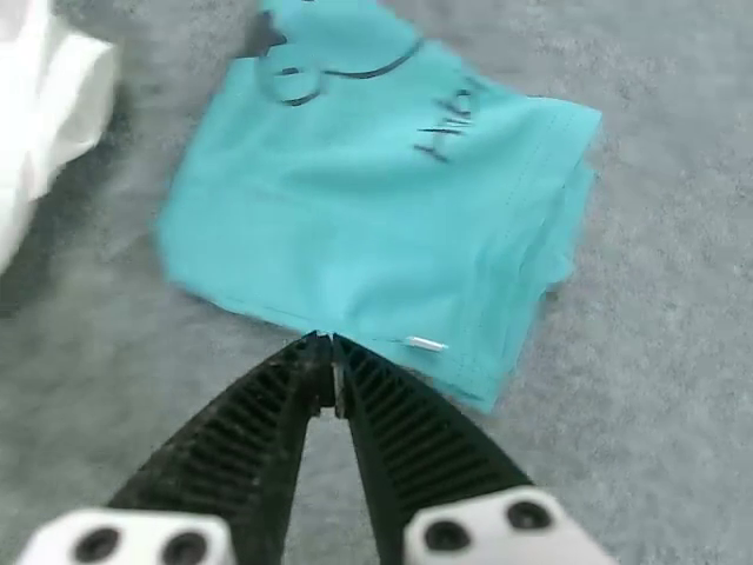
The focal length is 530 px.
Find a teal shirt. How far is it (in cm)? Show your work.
Location: (378, 236)
Opposite edges: (207, 108), (559, 284)
Size in the image = sqrt((559 - 207)**2 + (284 - 108)**2) = 394 px
Real size ~ 17.1 cm
Distance = focal length * real size / size in the image = 530 * 17.1 / 394 = 23.0 cm
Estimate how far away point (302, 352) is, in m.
0.12
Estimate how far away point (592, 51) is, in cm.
29.1
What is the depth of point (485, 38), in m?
0.27
